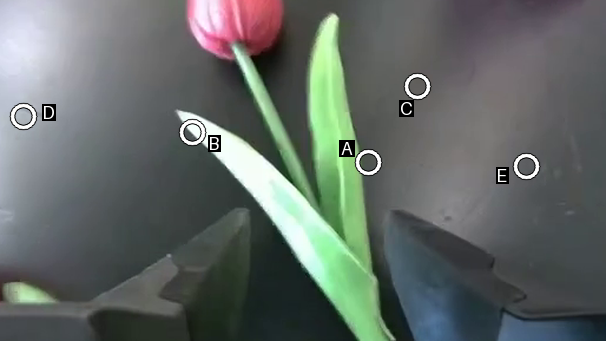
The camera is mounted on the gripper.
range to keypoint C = 144 mm
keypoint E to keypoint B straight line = 122 mm
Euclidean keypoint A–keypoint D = 144 mm
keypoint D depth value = 153 mm
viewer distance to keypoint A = 141 mm
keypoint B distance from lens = 145 mm
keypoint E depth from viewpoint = 136 mm
